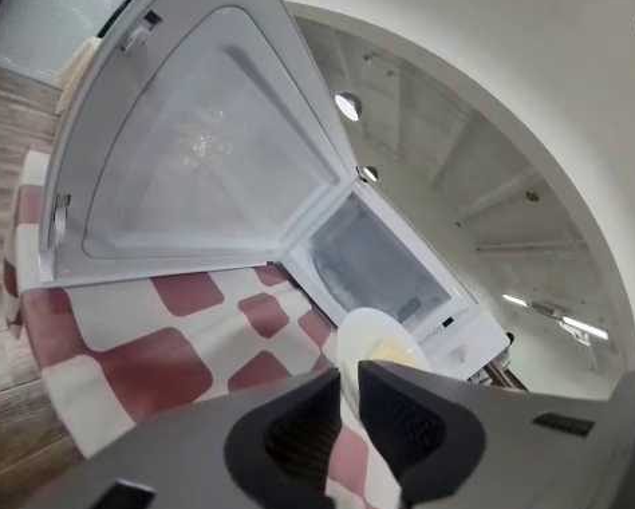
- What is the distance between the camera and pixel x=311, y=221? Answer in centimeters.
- 38.4 centimetres
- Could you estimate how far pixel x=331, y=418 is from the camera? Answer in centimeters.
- 8.3 centimetres
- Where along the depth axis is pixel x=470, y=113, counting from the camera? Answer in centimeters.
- 175.5 centimetres
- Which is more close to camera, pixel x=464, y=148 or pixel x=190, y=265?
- pixel x=190, y=265
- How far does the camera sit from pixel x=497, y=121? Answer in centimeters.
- 89.4 centimetres
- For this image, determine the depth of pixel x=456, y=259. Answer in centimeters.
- 372.7 centimetres
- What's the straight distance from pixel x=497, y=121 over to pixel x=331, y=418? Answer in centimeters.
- 170.8 centimetres
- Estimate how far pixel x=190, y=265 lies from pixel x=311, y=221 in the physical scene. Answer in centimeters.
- 22.5 centimetres
